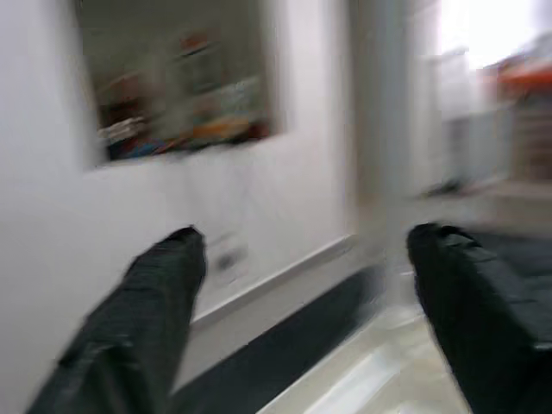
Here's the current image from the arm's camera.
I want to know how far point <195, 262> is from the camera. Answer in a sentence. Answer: The z-distance from the camera to point <195, 262> is 3.5 inches.
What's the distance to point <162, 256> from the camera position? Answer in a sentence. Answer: The distance between the lens and point <162, 256> is 3.2 inches.
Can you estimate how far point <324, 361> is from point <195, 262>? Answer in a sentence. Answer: The real-world distance between point <195, 262> and point <324, 361> is approximately 10.9 inches.
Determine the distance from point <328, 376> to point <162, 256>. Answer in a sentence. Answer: The Euclidean distance from point <328, 376> to point <162, 256> measures 10.7 inches.
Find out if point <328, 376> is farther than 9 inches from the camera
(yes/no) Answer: Yes
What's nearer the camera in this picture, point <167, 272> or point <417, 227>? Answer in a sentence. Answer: Measured from the camera, the closer of point <167, 272> and point <417, 227> is point <167, 272>.
